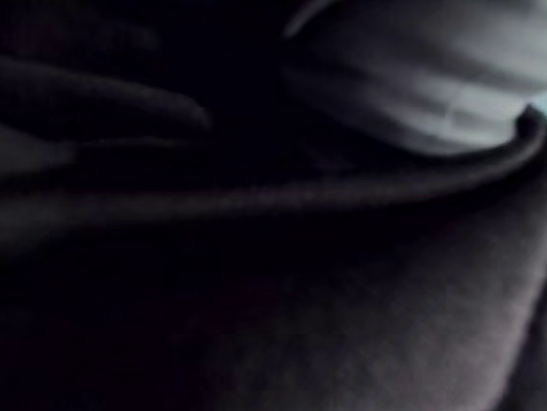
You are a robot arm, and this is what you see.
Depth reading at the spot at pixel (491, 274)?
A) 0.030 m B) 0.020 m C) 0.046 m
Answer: C) 0.046 m
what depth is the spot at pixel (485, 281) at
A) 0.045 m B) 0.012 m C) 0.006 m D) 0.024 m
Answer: A) 0.045 m
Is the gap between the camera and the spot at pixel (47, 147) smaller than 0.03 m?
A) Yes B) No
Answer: B) No
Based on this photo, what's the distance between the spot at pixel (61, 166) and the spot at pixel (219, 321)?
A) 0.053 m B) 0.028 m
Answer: A) 0.053 m
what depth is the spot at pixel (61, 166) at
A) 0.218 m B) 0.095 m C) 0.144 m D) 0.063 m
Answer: D) 0.063 m
